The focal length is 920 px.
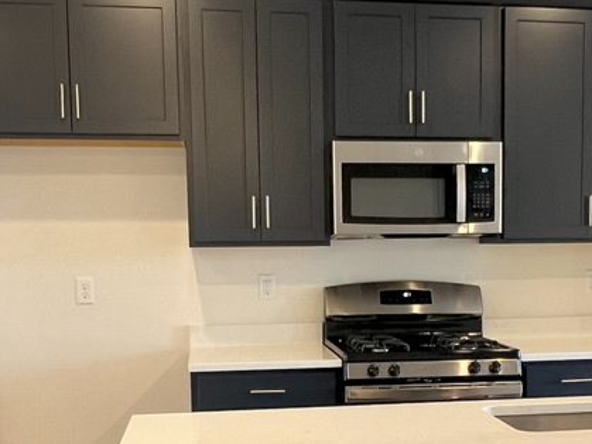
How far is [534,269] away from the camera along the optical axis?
4.28 meters

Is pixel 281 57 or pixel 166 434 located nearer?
pixel 166 434

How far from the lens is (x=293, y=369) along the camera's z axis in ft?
11.8

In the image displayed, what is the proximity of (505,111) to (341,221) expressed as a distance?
85cm

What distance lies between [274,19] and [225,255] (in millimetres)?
1022

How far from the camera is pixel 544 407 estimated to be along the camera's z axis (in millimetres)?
2439

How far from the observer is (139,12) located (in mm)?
3800

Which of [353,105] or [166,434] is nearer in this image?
[166,434]

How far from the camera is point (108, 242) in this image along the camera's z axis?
4105mm

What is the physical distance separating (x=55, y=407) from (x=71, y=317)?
40 cm

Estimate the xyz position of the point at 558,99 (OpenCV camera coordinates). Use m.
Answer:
(1.13, -0.52, 3.96)

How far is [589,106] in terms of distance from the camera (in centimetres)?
399

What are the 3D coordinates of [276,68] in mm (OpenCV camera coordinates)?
(-71, -606, 3846)

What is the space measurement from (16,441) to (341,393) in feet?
4.88

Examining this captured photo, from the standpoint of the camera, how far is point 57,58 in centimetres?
376

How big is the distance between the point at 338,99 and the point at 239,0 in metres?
0.54

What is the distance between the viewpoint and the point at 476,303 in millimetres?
4187

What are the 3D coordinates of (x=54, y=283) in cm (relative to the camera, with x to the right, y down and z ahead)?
(-103, 27, 408)

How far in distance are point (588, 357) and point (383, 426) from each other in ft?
5.60

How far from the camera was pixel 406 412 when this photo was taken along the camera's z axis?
2.46m
